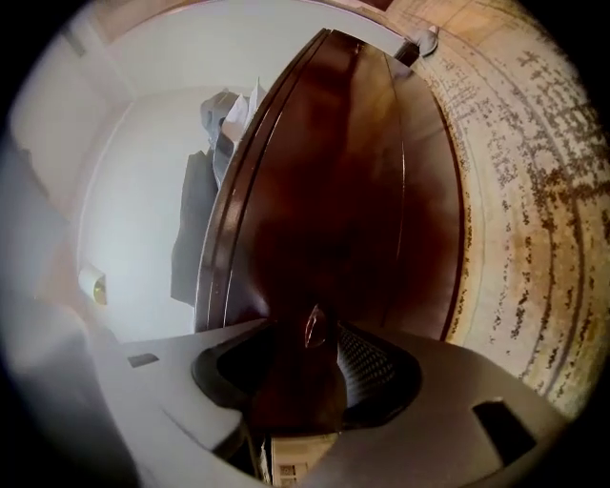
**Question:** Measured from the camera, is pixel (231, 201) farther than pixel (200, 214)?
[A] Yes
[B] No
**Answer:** [B] No

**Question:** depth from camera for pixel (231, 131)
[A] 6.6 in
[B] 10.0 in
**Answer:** [B] 10.0 in

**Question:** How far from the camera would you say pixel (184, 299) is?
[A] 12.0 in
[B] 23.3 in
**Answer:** [A] 12.0 in

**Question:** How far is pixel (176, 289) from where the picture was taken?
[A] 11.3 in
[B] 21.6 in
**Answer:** [A] 11.3 in

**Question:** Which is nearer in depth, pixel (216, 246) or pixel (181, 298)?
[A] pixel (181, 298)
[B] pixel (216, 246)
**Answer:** [B] pixel (216, 246)

